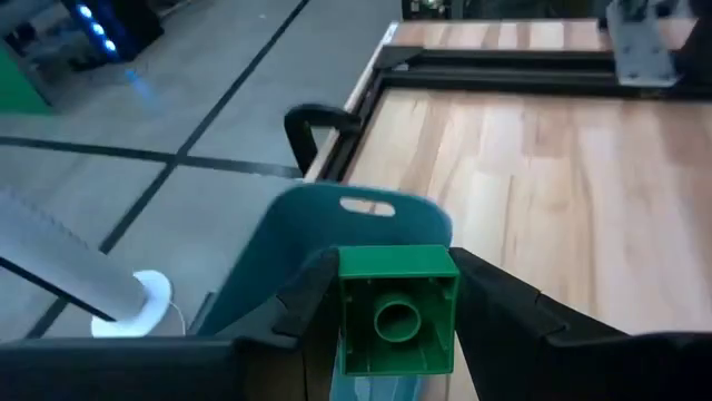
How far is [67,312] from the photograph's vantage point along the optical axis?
1401mm

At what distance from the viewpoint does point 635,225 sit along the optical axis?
1.023 ft

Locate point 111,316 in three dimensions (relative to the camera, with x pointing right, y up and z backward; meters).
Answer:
(-0.870, -0.395, -1.252)

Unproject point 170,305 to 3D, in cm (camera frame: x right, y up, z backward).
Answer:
(-70.4, -37.8, -133.6)

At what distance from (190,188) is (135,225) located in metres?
0.296

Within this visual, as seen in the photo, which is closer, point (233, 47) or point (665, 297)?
point (665, 297)

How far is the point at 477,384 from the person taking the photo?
0.271ft

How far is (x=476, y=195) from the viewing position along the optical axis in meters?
0.362

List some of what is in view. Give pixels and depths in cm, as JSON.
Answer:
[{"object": "small green studded plastic brick", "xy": [397, 309], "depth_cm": 10.6}]

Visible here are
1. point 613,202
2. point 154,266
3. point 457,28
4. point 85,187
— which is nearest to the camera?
point 613,202

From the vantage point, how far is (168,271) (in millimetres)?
1459

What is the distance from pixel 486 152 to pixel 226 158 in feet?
5.598

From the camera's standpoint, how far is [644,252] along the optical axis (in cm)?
29.5

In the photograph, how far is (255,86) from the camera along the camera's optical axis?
230.2 cm

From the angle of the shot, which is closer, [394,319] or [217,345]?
[217,345]

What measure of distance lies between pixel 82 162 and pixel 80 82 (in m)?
1.170

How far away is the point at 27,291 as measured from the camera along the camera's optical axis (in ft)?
4.959

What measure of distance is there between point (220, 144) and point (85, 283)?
1.027 m
